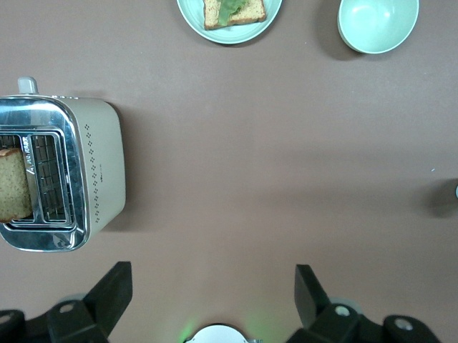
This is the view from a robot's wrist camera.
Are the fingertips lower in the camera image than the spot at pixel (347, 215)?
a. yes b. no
a
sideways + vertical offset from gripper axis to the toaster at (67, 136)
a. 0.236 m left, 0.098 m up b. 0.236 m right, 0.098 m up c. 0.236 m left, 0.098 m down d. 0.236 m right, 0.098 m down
a
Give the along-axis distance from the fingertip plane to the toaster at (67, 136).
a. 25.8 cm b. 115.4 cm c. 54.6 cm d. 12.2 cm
a
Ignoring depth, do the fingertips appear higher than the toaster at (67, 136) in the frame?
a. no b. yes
a
